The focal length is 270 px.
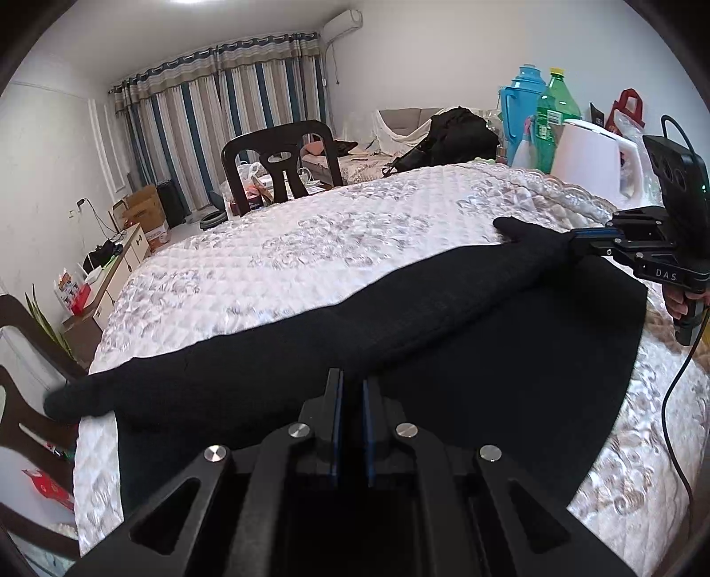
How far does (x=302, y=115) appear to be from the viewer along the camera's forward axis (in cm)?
337.6

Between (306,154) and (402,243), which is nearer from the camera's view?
(402,243)

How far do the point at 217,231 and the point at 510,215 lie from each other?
1.823 feet

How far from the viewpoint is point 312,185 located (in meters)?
1.598

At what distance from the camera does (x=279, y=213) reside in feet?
1.658

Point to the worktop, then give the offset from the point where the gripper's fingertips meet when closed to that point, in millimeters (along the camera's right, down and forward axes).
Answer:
[337,231], offset (-21, -147, 273)

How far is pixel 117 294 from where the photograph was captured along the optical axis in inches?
52.28

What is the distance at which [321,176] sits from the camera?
2877 millimetres

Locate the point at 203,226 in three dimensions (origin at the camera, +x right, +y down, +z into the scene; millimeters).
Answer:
(-1198, -639, 1916)

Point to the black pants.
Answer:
(466, 337)

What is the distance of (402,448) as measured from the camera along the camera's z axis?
0.235 ft

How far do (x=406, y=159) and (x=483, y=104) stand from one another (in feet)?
3.028

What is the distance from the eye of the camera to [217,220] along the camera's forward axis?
1.868m

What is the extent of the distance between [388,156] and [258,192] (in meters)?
1.539

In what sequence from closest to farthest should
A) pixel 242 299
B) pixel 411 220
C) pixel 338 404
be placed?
pixel 338 404 → pixel 242 299 → pixel 411 220

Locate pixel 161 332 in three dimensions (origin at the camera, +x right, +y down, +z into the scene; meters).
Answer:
(-0.228, 0.032, 0.268)

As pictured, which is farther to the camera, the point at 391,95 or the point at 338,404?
the point at 391,95

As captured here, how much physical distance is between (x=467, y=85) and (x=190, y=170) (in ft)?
11.766

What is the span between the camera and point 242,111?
9.637 ft
